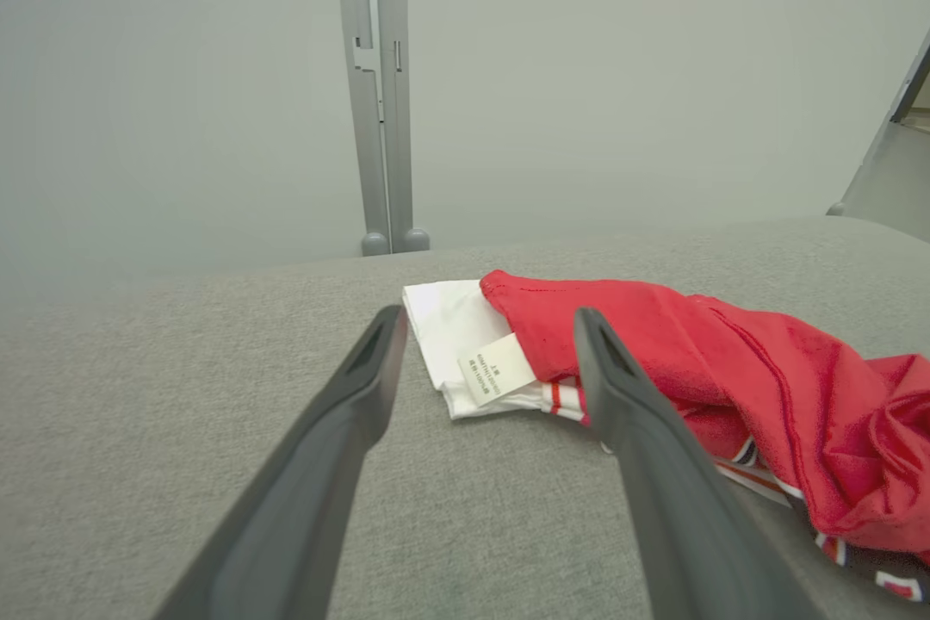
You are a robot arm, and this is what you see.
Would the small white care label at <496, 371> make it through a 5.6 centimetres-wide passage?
yes
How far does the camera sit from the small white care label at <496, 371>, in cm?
Looks like 20 centimetres.
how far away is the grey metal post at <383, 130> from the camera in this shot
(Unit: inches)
Depth: 23 inches.
